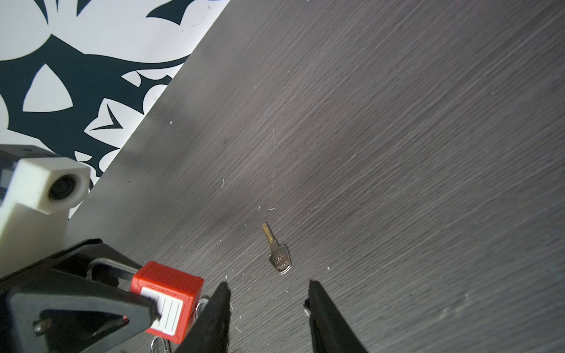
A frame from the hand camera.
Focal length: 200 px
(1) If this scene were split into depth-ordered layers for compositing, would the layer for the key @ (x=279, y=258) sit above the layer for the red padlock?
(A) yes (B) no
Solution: B
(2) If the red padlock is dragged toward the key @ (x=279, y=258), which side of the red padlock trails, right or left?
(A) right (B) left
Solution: B
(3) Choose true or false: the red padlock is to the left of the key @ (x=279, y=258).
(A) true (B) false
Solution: A
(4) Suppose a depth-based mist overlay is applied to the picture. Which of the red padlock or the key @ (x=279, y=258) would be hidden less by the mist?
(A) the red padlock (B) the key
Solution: A
